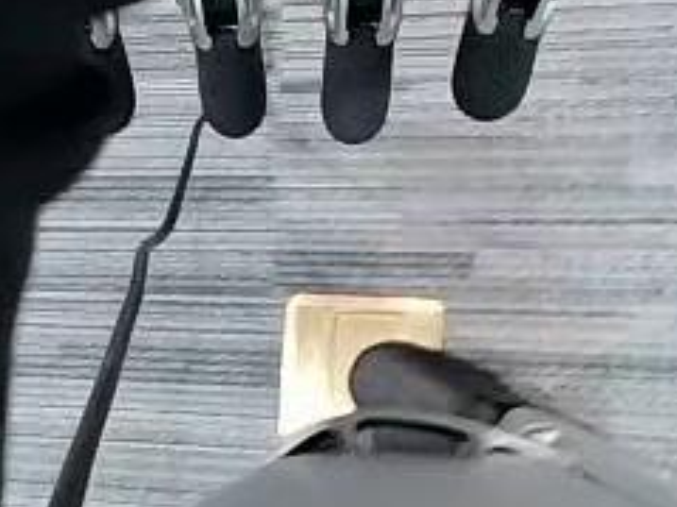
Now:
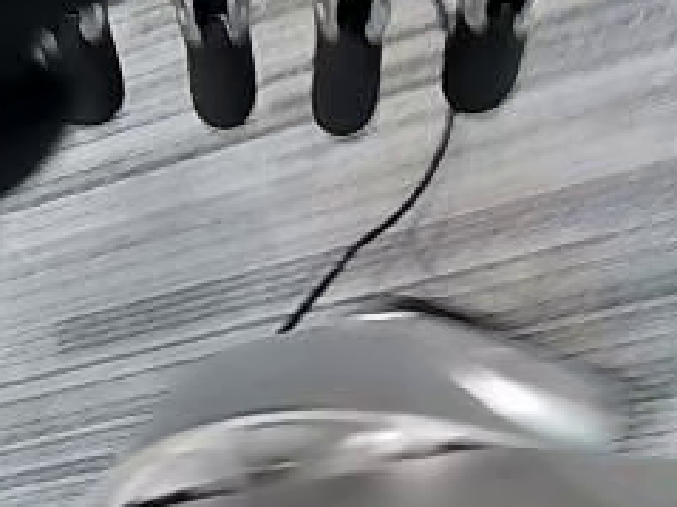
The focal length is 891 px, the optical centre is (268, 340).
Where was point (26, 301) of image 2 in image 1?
out of view
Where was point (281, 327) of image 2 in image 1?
out of view
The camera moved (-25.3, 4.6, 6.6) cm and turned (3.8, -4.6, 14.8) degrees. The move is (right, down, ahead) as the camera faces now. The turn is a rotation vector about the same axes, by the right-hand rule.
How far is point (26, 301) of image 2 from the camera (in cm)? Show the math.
Match in image 1: out of view, so can't triangulate
Estimated depth ≈ 69.0 cm
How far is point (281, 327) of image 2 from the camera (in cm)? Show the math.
Match in image 1: out of view, so can't triangulate
Estimated depth ≈ 63.3 cm
